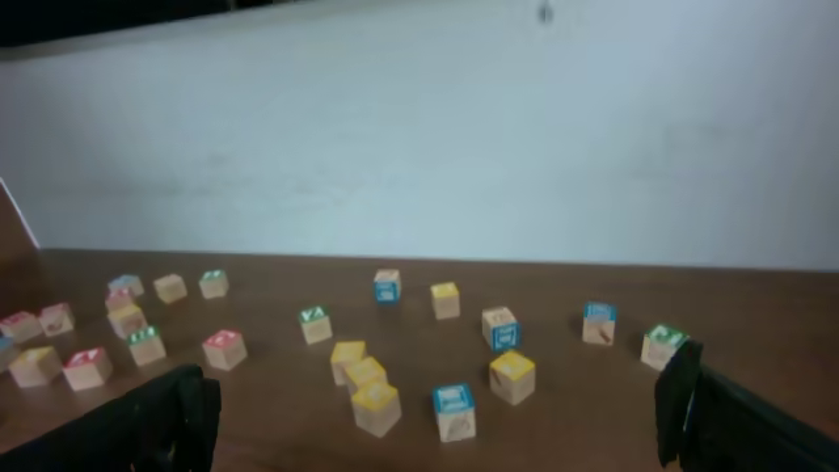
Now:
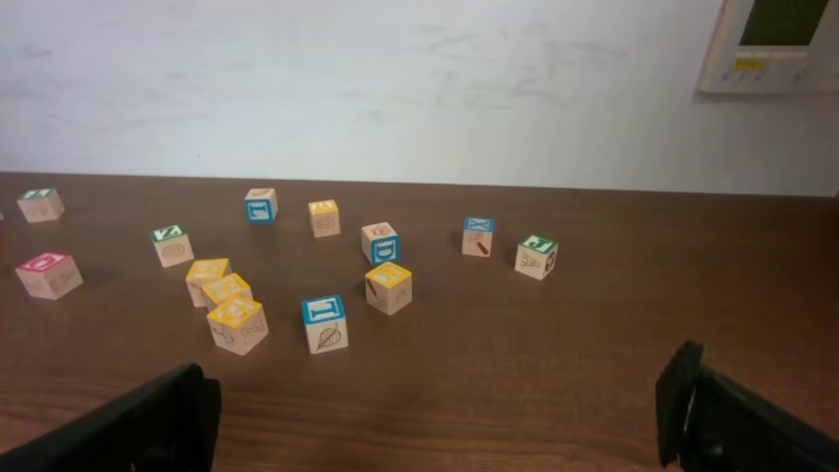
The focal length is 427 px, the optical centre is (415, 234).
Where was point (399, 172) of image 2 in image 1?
[512, 251]
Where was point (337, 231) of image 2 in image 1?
[457, 313]
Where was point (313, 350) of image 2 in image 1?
[444, 438]
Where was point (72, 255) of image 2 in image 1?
[241, 332]
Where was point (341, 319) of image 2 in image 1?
[470, 409]
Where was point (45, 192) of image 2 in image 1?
[217, 273]
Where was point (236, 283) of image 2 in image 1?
[373, 367]
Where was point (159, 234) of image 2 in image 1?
[305, 315]
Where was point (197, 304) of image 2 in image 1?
[338, 382]
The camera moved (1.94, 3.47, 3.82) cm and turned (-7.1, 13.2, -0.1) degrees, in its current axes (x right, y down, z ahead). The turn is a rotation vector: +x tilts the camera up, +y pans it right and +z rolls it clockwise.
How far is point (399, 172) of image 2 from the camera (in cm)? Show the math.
Same point in image 1: (512, 251)
Lens distortion: small
Corrected for the turn = (512, 251) rotated by (7.1, -13.2, 0.1) degrees = (412, 198)
Shift in y = 198 - 172 = 26 px
Pixels from centre = 198 - 234 = -36 px
Depth = (focal length * move down - pixels from centre * move ahead) / shift = (427 * 3.47 - (-36) * 3.82) / 26 = (1481.69 - (-137.52)) / 26 = 1619.21 / 26 = 62.3 cm
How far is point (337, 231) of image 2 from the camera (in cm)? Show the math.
Same point in image 1: (457, 313)
Lens distortion: small
Corrected for the turn = (457, 313) rotated by (7.1, -13.2, 0.1) degrees = (358, 259)
Shift in y = 259 - 231 = 28 px
Pixels from centre = 259 - 234 = 25 px
Depth = (focal length * move down - pixels from centre * move ahead) / shift = (427 * 3.47 - 25 * 3.82) / 28 = (1481.69 - 95.5) / 28 = 1386.19 / 28 = 49.5 cm
